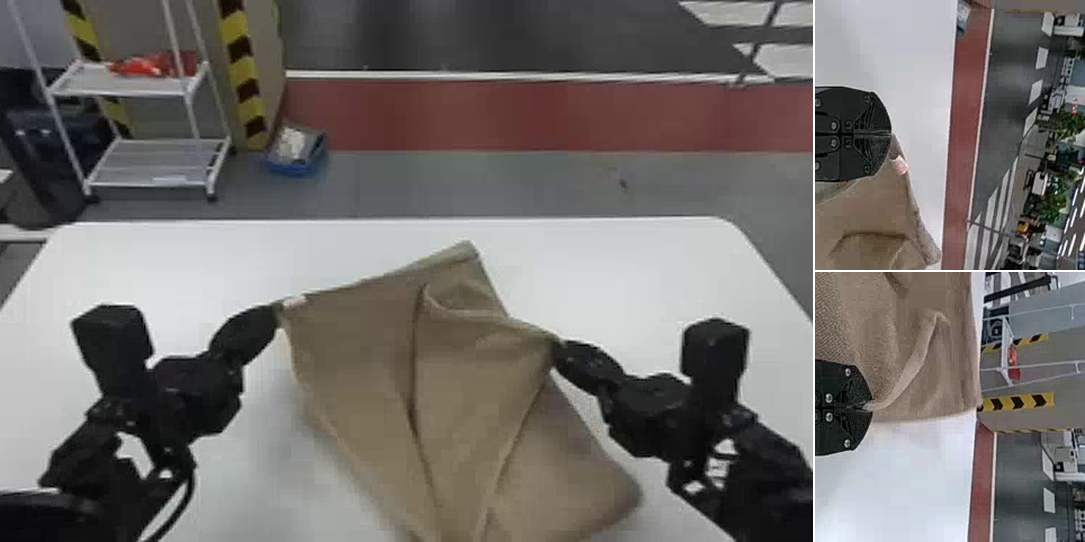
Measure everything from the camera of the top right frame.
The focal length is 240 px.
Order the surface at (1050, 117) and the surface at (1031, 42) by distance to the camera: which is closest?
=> surface at (1031, 42)
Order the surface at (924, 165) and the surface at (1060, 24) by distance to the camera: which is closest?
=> surface at (924, 165)
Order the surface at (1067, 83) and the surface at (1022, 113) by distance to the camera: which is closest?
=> surface at (1022, 113)
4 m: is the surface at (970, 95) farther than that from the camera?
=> no
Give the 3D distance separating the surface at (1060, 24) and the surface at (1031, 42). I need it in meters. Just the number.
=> 3.85
